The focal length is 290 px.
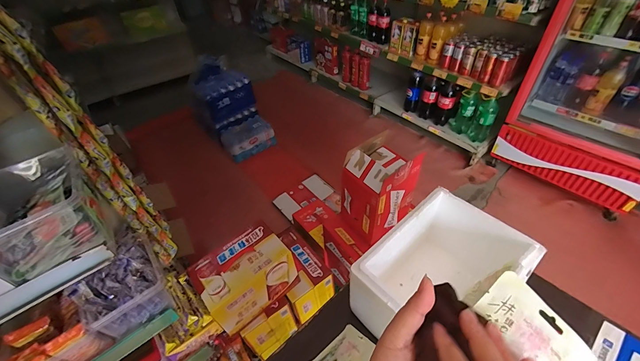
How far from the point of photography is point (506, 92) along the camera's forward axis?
1542mm

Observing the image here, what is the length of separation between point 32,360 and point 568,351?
0.82 m

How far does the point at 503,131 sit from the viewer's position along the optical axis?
1.60 metres

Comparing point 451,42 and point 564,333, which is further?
point 451,42

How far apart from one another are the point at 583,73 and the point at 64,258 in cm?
198.9

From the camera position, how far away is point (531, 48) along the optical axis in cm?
142.1

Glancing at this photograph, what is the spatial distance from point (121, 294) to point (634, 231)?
204.5 cm

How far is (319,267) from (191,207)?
1.13 meters

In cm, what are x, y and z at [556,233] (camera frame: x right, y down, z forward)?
(123.9, 27.5, 154.1)

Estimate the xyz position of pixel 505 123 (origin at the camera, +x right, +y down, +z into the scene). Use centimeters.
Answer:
(100.6, -31.1, 159.5)

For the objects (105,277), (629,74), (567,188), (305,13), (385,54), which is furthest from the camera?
(305,13)

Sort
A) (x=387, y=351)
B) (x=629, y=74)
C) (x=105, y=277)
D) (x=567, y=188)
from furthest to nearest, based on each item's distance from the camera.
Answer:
(x=567, y=188) → (x=629, y=74) → (x=105, y=277) → (x=387, y=351)

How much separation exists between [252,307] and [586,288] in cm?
165.1

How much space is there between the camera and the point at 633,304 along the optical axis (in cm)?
136.0

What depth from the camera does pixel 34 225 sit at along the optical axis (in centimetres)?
45.7

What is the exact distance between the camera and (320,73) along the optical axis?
103.80 inches

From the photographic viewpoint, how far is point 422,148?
2018 millimetres

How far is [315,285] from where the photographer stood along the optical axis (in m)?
1.01

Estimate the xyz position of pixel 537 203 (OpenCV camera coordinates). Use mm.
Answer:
(1177, 125, 1585)

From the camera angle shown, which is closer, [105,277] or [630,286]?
[105,277]

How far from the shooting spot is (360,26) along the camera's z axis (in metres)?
2.11

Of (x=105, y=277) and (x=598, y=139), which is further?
(x=598, y=139)

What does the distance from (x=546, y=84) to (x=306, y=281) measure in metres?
1.57
